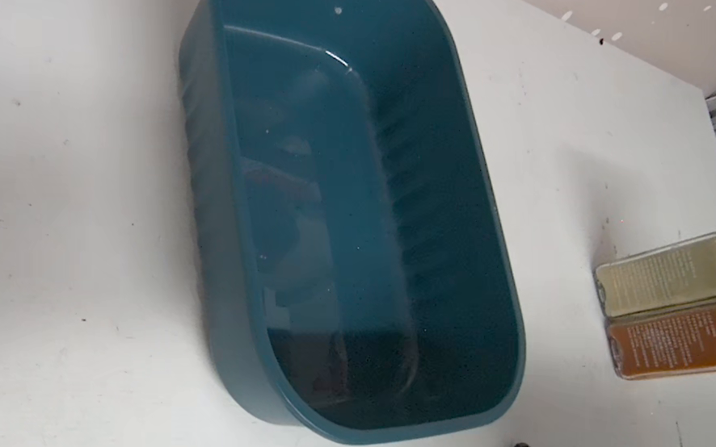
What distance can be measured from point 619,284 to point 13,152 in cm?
45.2

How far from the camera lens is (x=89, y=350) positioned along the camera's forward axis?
0.723 ft

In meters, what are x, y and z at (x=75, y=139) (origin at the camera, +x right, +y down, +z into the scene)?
(-0.140, -0.041, 0.251)

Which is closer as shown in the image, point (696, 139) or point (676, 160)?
point (676, 160)

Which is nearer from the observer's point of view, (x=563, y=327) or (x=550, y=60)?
(x=563, y=327)

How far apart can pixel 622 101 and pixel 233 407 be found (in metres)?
0.54

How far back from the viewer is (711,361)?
0.45 meters

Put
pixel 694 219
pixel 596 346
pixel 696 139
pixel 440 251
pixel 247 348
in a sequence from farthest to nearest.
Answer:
pixel 696 139, pixel 694 219, pixel 596 346, pixel 440 251, pixel 247 348

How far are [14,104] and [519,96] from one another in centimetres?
42.1

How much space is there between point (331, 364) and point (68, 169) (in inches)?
6.77

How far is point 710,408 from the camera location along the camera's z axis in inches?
22.36

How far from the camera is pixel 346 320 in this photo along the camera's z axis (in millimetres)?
325

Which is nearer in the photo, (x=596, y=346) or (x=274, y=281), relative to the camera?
(x=274, y=281)

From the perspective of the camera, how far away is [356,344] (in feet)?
1.06

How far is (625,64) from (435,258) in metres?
0.44

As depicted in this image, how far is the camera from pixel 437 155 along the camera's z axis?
0.37 metres

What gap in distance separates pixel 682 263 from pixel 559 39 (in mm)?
245

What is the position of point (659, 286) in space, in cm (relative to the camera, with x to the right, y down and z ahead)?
(20.7, 4.8, 48.2)

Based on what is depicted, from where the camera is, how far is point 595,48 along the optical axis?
0.66 meters

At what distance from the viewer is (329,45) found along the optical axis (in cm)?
38.2

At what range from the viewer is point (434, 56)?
374mm

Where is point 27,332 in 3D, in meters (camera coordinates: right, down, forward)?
(-0.141, 0.043, 0.204)

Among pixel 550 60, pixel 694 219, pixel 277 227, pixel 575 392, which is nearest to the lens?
pixel 277 227
